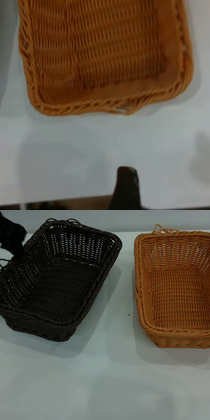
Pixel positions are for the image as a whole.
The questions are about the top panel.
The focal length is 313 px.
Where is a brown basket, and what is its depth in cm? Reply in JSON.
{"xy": [101, 44], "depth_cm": 44.9}
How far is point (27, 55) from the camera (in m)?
0.405
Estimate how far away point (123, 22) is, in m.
0.440
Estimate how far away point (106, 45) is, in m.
0.448
